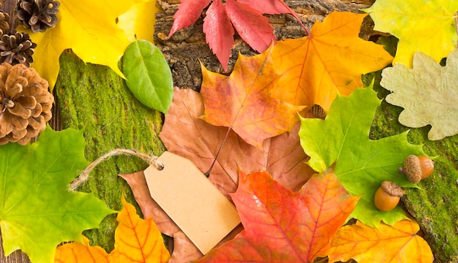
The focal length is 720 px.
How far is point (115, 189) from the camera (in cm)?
49.9
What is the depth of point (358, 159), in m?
0.49
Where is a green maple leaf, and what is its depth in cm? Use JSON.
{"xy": [358, 153], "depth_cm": 49.4}
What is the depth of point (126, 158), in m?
0.50
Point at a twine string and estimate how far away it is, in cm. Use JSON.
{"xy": [108, 155], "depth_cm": 49.2}
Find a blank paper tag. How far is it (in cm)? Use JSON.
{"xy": [192, 201], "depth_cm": 49.8}
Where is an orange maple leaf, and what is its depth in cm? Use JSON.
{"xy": [325, 61], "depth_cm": 51.2}
